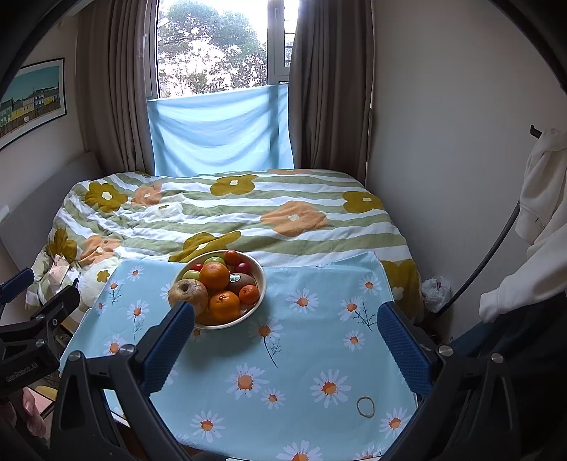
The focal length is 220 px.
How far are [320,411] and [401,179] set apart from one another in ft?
3.707

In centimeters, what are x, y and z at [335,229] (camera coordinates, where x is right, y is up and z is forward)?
(21.0, 5.2, 87.7)

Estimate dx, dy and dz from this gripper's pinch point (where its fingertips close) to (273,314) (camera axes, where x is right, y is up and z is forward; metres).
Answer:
(-0.021, -0.100, 0.266)

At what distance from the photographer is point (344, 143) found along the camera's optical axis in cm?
138.0

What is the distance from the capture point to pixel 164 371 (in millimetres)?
72

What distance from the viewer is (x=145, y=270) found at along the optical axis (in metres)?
0.476

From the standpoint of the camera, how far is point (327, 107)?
1.223 metres

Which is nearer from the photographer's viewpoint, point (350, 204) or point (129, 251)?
point (129, 251)

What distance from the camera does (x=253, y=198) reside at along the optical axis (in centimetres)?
108.3

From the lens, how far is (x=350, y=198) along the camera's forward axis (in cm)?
108.7

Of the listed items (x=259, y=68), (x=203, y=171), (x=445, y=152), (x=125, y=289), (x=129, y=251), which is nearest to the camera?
(x=125, y=289)

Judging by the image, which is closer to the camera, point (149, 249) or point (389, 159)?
point (149, 249)

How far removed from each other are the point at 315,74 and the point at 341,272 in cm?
128.4

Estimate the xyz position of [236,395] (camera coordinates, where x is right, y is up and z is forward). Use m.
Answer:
(-0.075, -0.239, 0.272)

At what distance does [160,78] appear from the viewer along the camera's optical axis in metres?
1.089

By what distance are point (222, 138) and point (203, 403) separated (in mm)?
1605

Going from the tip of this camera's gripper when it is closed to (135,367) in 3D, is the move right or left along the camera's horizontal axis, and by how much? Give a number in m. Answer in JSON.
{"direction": "left", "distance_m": 0.057}

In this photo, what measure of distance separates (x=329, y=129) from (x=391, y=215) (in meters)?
0.715

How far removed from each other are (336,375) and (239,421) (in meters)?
0.171

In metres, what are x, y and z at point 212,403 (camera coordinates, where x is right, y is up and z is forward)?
(-0.111, -0.251, 0.258)

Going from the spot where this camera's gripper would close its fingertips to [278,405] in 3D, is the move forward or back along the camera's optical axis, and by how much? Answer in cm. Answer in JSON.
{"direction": "forward", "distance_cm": 13.3}

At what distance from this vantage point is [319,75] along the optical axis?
1073 mm

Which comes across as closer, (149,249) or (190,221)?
(149,249)

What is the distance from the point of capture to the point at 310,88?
1.158 meters

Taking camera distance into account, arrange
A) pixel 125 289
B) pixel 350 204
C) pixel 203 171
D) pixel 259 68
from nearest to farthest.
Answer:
pixel 125 289 → pixel 350 204 → pixel 259 68 → pixel 203 171

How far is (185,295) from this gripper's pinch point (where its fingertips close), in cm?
25.7

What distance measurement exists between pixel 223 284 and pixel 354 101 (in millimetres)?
1420
